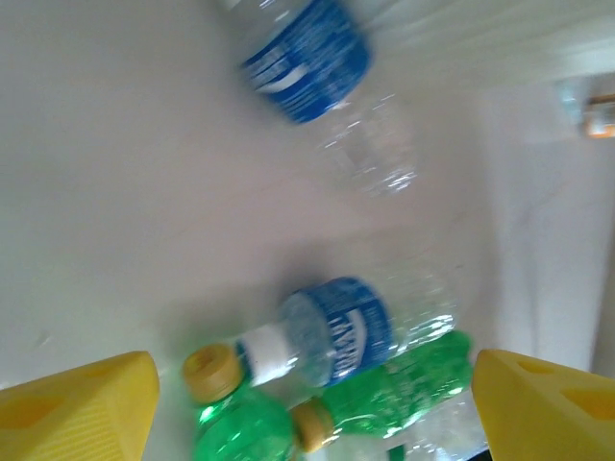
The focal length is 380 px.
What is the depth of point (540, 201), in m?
0.457
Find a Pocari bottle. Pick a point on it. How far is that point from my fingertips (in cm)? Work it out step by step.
Where the fingertips would meet: pixel (314, 370), depth ≈ 9.4 cm
Pocari bottle: pixel (304, 57), depth ≈ 18.8 cm
Forward = object depth - fingertip depth = 18.8 - 9.4 = 9.4 cm
Right of the fingertips ≈ -0.4 cm
Down from the fingertips ≈ -12.1 cm
Distance = √(forward² + right² + down²) = √(9.4² + (-0.4)² + (-12.1)²) = 15.3 cm
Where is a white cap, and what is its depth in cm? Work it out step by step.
Location: (265, 345)
Edges: (259, 327), (275, 377)
Size in the image = √((275 - 259)² + (377 - 327)²) = 52 px
Real size ≈ 2.9 cm
Depth = focal length × real size / size in the image = 380 × 2.9 / 52 = 21.2 cm
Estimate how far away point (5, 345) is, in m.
0.178
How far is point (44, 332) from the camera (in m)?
0.186
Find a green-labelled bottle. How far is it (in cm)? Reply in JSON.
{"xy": [377, 403], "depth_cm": 25.4}
